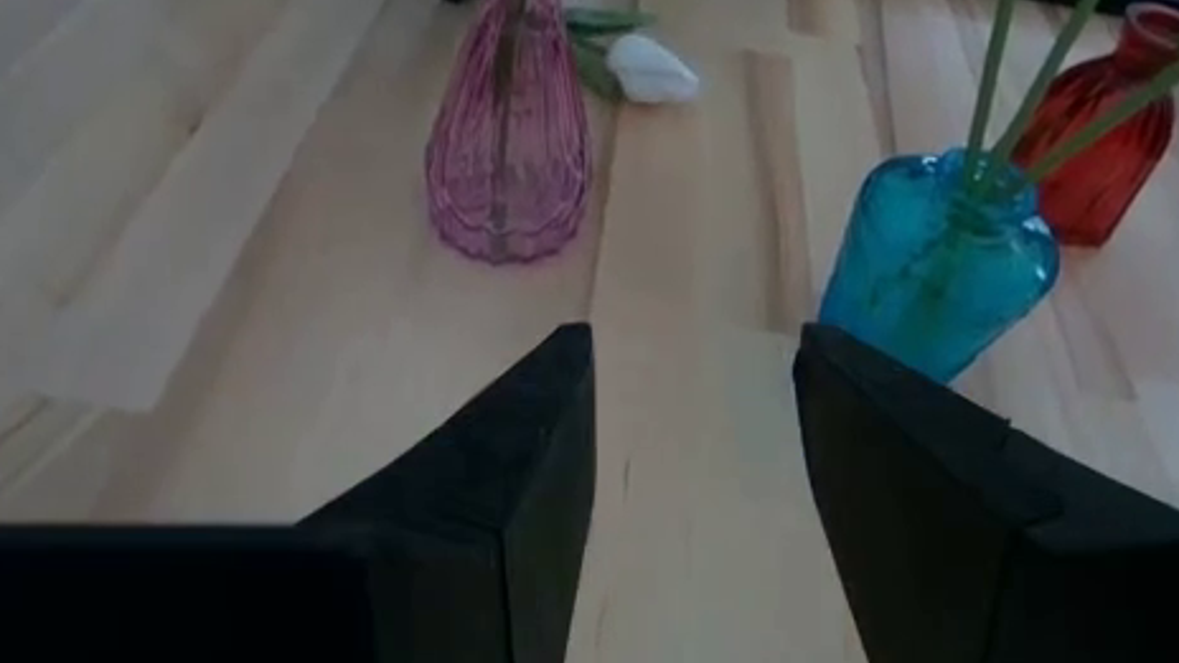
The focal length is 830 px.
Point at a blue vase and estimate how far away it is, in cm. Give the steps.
Pixel: (949, 255)
Edge pixels: (852, 217), (1032, 307)
Span in the image = sqrt((1032 - 852)^2 + (307 - 217)^2) = 201 px
Real span: about 6.4 cm
Depth = focal length * real span / span in the image = 830 * 6.4 / 201 = 26.4 cm
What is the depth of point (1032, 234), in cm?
26.7
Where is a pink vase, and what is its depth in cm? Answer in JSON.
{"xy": [506, 151], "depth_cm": 30.7}
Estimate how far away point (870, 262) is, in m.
0.282
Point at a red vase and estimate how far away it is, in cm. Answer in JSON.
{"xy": [1088, 191], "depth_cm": 37.3}
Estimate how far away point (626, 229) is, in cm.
35.6
